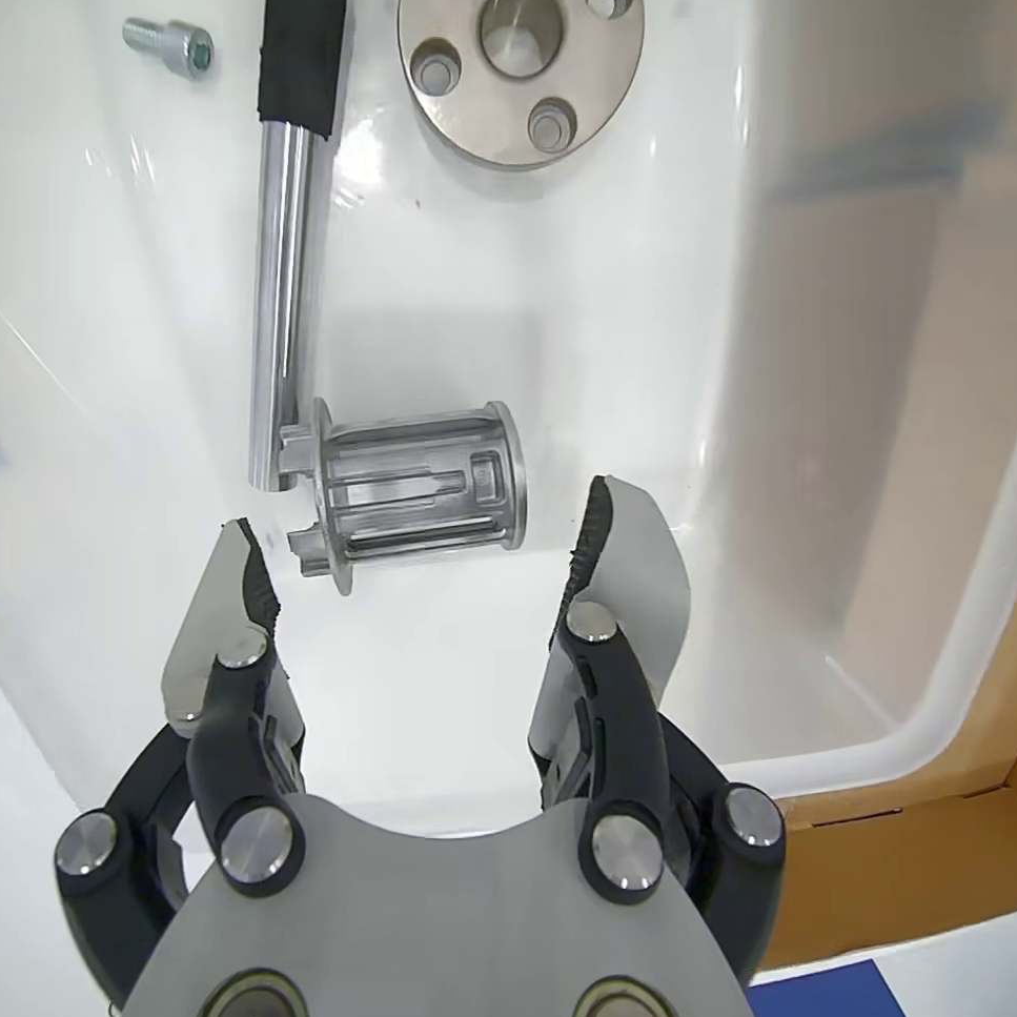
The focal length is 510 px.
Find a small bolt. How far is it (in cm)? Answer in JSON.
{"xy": [168, 48], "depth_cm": 12.2}
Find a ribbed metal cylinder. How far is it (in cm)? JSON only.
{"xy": [413, 491], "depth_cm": 13.8}
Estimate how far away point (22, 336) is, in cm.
15.4
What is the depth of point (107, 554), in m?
0.19
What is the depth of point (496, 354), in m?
0.17
